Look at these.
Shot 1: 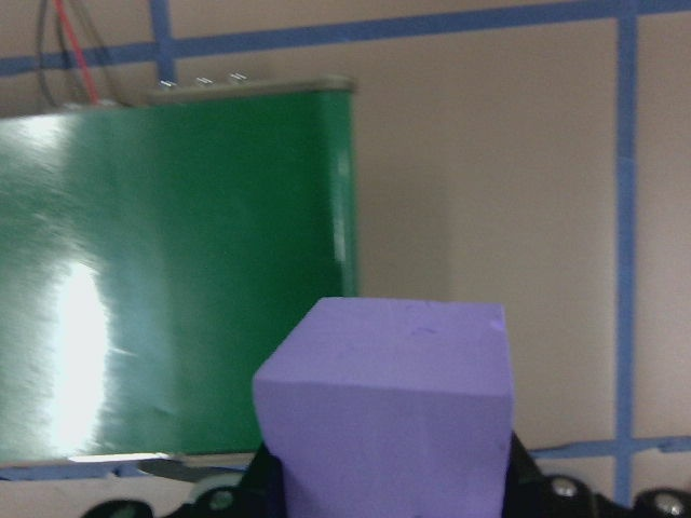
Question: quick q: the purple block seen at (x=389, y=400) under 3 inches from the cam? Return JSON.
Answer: {"estimate": false}

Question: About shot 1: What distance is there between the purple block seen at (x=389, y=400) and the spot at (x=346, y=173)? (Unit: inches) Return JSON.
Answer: {"estimate_in": 4.3}

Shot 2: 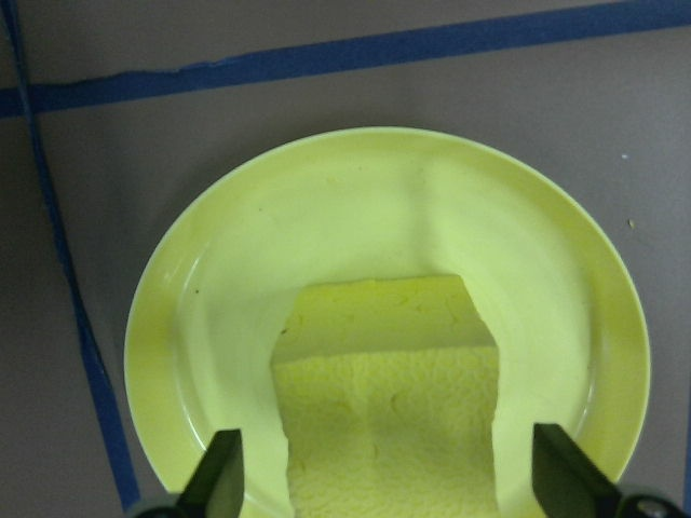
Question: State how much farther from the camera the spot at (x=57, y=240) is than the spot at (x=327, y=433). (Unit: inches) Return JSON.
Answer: {"estimate_in": 2.1}

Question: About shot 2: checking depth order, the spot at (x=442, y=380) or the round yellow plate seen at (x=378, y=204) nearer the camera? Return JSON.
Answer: {"estimate": "spot at (x=442, y=380)"}

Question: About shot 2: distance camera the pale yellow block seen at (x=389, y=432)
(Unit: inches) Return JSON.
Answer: {"estimate_in": 5.6}

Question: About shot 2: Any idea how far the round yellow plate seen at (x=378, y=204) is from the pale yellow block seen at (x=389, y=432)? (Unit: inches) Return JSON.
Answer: {"estimate_in": 3.1}

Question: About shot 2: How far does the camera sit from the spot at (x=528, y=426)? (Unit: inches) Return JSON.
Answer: {"estimate_in": 8.0}

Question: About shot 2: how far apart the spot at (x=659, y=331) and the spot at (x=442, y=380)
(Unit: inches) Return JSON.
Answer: {"estimate_in": 4.4}

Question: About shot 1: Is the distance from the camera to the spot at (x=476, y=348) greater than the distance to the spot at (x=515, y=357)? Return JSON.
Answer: {"estimate": false}

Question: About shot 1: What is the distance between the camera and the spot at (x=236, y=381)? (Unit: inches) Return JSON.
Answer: {"estimate_in": 8.4}

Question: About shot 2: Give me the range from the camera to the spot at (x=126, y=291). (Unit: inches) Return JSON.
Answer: {"estimate_in": 8.0}

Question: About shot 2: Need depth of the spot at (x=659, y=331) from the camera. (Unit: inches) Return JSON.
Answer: {"estimate_in": 7.7}

